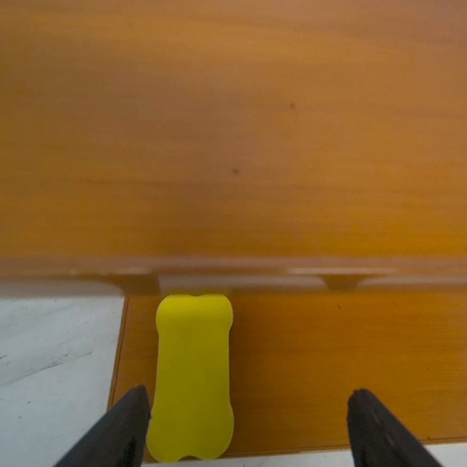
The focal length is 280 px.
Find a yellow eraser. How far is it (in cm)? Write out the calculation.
Location: (190, 427)
Edge pixels: (156, 378), (229, 378)
Size in pixels = 229 - 156 = 73 px
Real size ≈ 3.5 cm
Depth = focal length × real size / size in pixels = 280 × 3.5 / 73 = 13.4 cm
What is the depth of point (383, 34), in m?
0.068
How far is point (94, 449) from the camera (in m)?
0.068
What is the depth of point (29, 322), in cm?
16.7
